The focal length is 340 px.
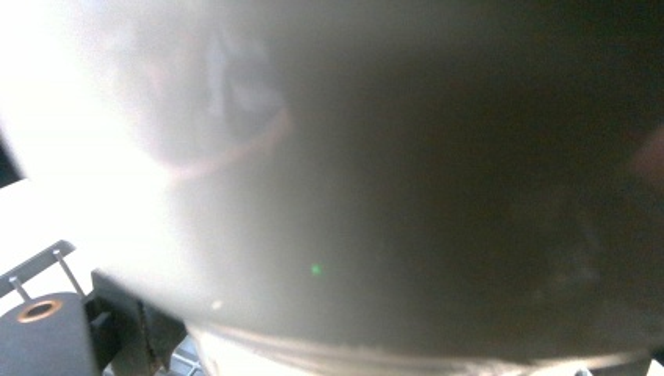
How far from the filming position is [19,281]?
0.154 m
